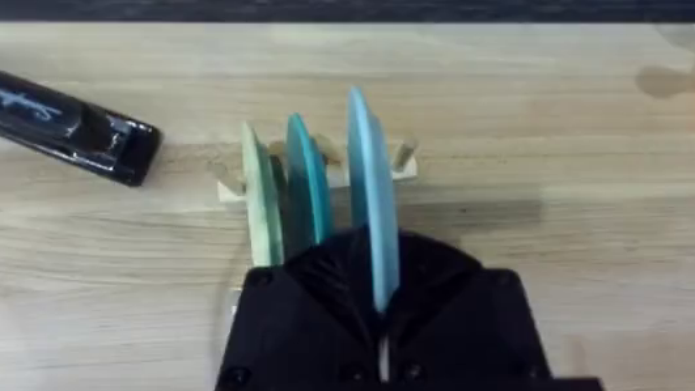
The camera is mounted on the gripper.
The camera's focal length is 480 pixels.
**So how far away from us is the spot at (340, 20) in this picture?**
Its depth is about 126.6 centimeters.

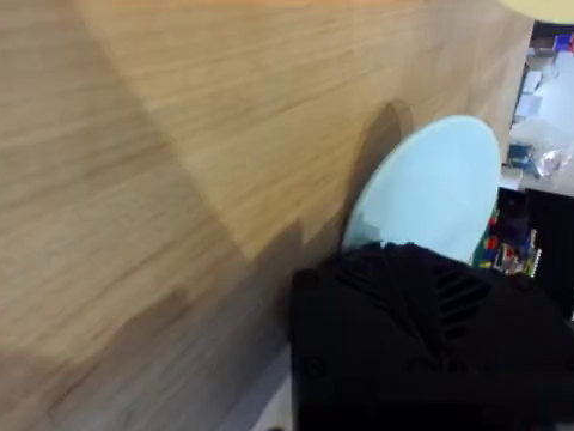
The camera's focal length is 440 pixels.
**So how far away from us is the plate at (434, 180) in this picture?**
Its depth is about 20.0 centimeters.

